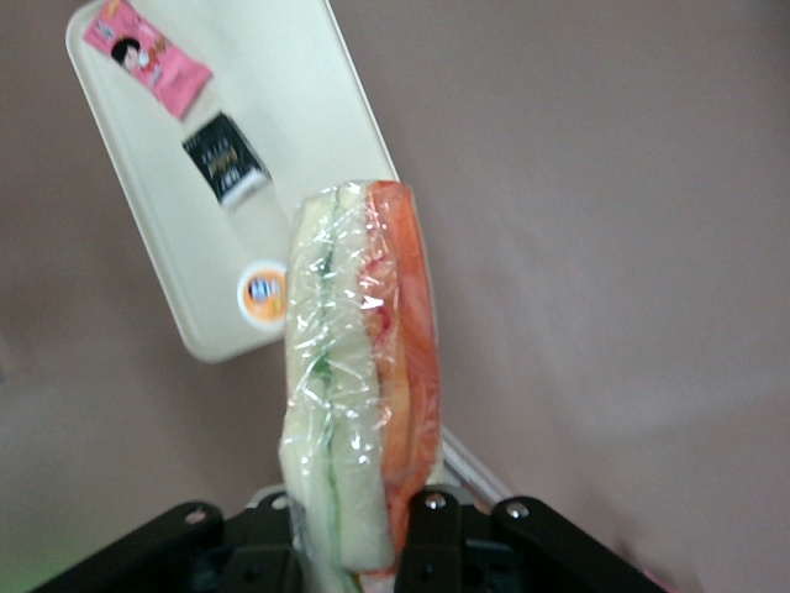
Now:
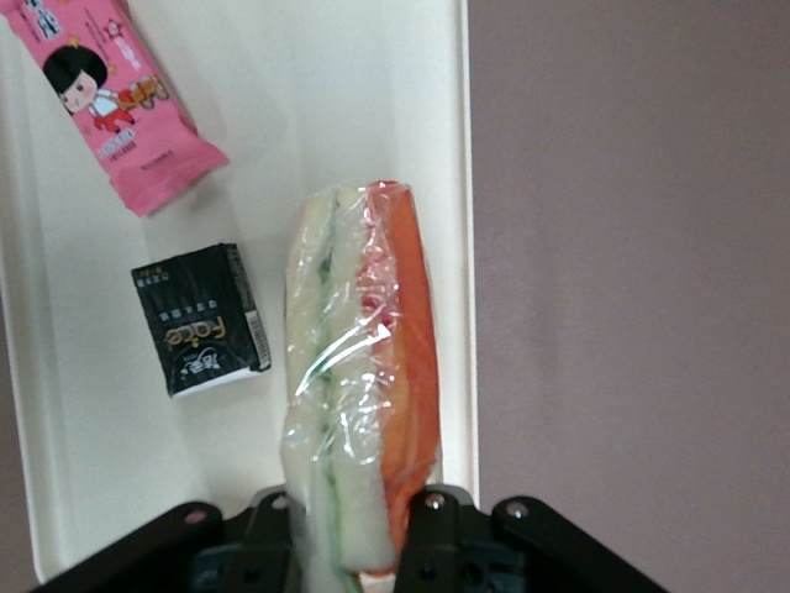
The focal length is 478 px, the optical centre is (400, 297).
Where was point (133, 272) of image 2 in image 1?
[183, 146]
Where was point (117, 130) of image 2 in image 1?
[153, 69]
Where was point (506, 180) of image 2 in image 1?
[362, 22]
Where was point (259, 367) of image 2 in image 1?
[260, 168]
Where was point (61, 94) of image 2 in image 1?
[122, 64]
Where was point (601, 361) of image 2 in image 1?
[455, 101]
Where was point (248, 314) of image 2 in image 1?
[247, 144]
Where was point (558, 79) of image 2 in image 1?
out of view
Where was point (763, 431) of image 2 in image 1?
[572, 104]
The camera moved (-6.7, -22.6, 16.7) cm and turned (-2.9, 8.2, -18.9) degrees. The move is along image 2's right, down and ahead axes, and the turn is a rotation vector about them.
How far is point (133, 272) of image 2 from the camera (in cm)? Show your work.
Same point in image 1: (183, 146)
Lens distortion: small
Without the rotation = (183, 146) rotated by (2.9, -8.2, 18.9) degrees = (163, 27)
Disparity in y = 27 − 272 = -245 px
Pixels from centre = 27 − 297 = -270 px
Depth = (focal length × move down − pixels from centre × move ahead) / disparity = (478 × (-22.6) − (-270) × 16.7) / (-245) = (-10802.8 − (-4509)) / (-245) = -6293.8 / (-245) = 25.7 cm
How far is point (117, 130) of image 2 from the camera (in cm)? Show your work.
Same point in image 1: (153, 69)
Lens distortion: small
Without the rotation = (153, 69) rotated by (2.9, -8.2, 18.9) degrees = (156, -69)
Disparity in y = -69 − 130 = -199 px
Pixels from centre = -69 − 297 = -366 px
Depth = (focal length × move down − pixels from centre × move ahead) / disparity = (478 × (-22.6) − (-366) × 16.7) / (-199) = (-10802.8 − (-6112.2)) / (-199) = -4690.6 / (-199) = 23.6 cm
